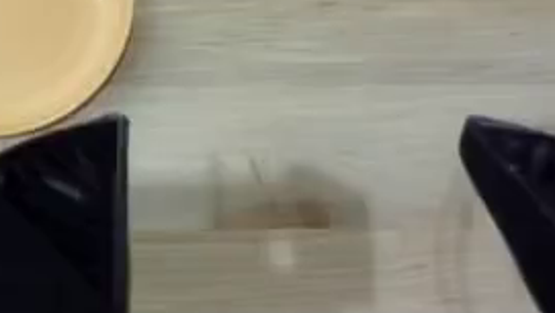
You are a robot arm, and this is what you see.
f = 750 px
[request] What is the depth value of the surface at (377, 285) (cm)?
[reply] 48
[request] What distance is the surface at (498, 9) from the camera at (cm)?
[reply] 52
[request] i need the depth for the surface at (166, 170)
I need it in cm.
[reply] 47
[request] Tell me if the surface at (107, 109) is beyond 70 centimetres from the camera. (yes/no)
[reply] No.
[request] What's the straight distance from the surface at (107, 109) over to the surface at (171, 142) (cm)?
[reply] 5
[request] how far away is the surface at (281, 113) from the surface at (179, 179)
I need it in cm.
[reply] 8
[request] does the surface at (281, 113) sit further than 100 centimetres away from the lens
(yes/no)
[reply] No.
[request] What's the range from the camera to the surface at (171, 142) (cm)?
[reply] 47
